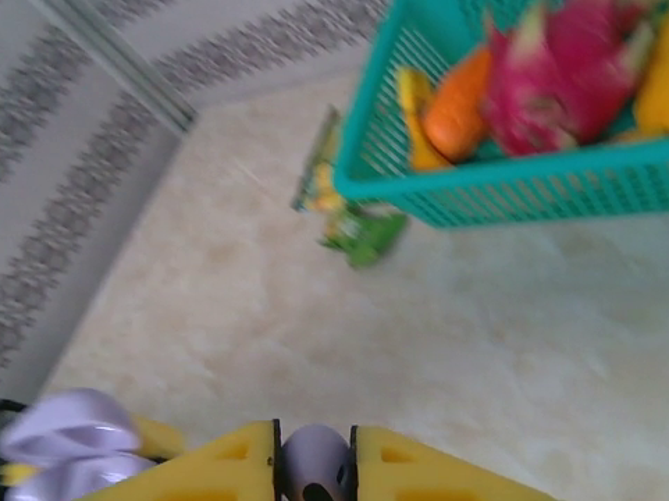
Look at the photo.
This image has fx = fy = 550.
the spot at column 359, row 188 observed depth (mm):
395
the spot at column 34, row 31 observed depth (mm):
723
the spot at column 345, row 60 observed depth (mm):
682
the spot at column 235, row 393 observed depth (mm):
502
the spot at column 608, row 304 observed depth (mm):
361
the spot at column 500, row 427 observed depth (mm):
357
